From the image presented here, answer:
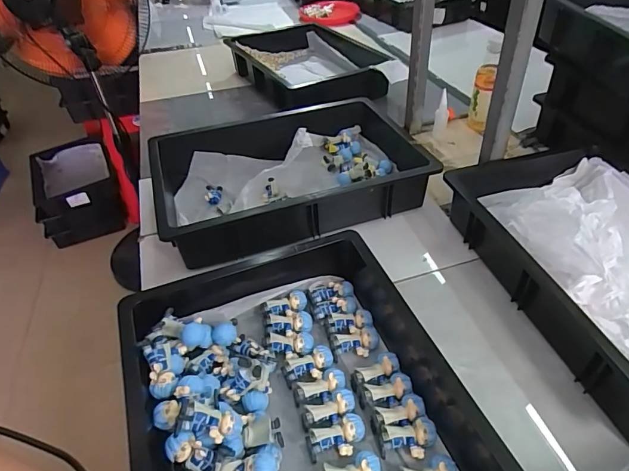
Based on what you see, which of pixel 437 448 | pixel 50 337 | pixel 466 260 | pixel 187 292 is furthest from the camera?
pixel 50 337

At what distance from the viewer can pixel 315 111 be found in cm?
88.7

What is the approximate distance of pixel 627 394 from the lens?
45.4cm

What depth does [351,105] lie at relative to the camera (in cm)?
89.6

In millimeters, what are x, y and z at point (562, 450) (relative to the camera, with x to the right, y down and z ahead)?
(271, 235, 461)

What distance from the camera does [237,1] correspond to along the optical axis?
75.46 inches

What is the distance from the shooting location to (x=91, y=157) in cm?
207.0

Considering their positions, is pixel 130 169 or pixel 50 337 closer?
pixel 130 169

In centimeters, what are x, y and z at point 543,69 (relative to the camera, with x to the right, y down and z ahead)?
(46.0, -33.3, 83.3)

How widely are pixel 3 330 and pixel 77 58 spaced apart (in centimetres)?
123.9

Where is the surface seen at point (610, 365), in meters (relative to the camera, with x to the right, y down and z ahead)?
(0.315, 0.138, 0.445)

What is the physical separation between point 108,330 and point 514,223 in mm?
1827

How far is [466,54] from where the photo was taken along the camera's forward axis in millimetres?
1571

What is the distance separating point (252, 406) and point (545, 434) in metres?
0.326

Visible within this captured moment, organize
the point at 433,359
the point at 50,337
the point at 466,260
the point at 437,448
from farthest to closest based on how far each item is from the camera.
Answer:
the point at 50,337 → the point at 466,260 → the point at 433,359 → the point at 437,448

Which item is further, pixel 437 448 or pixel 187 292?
pixel 187 292

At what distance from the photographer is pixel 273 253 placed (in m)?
0.579

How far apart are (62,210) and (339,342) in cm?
167.1

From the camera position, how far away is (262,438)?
0.444 meters

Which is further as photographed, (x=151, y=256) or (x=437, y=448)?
(x=151, y=256)

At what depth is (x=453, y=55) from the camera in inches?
61.59

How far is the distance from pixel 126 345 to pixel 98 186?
60.21 inches

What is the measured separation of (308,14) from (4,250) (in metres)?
1.612
